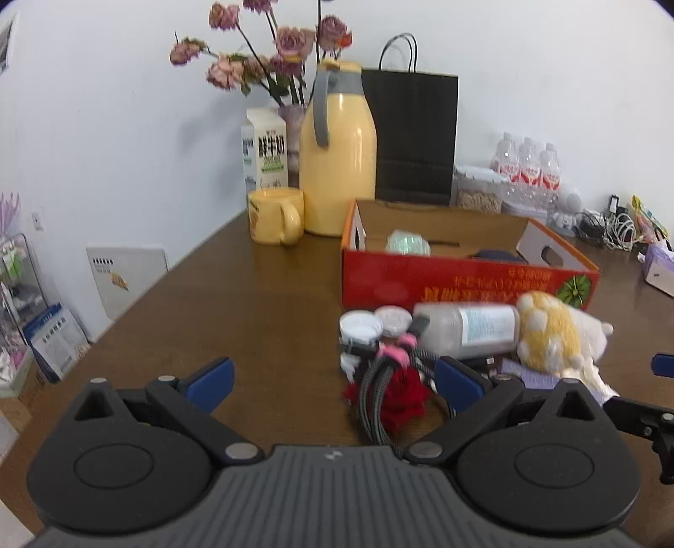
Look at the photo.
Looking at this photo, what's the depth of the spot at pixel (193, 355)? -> approx. 27.2 centimeters
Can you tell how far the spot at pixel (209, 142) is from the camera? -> approx. 74.1 centimeters
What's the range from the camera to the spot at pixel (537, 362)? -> approx. 21.4 centimeters
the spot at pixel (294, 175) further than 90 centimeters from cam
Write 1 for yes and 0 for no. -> 0
